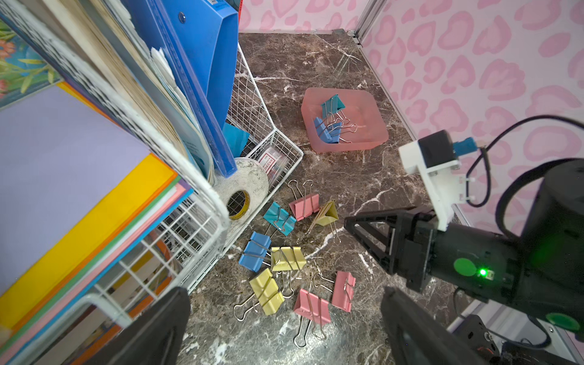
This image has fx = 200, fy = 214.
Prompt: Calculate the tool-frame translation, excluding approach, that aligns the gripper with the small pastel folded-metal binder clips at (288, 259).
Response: Right: 0.5cm; down: 15.8cm

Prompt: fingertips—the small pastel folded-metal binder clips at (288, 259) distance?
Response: Roughly 23.4cm

